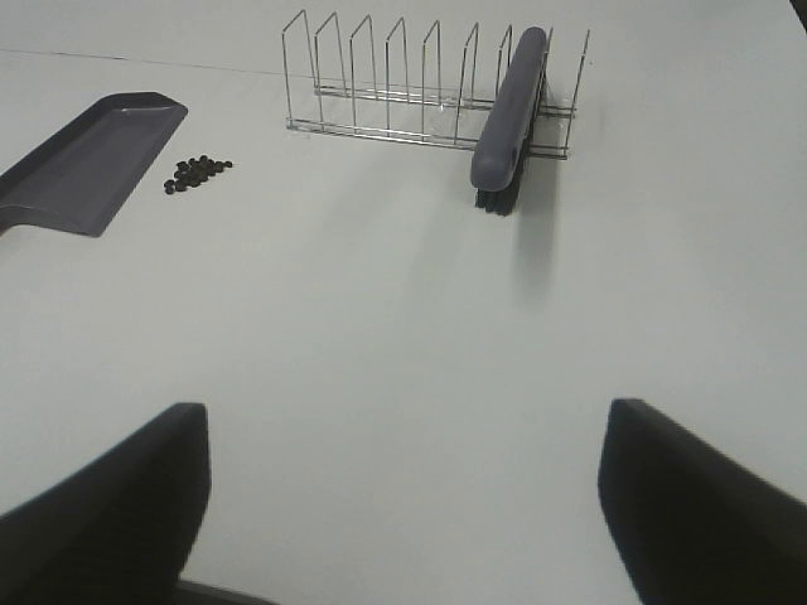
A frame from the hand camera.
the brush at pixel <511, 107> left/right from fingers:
9.2 centimetres to the right.
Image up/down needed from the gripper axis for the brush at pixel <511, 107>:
Up.
